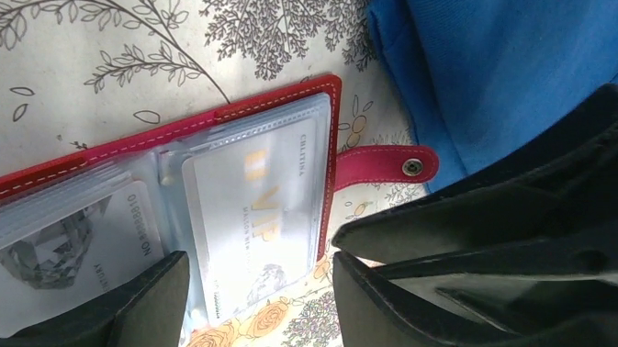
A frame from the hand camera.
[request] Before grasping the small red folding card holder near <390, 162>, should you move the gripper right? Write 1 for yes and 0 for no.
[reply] 1
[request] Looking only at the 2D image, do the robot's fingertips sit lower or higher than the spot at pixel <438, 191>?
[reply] Lower
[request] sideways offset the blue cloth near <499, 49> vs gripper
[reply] Right 10.1 cm
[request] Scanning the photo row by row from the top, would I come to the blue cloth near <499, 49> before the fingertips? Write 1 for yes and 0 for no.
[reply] 1
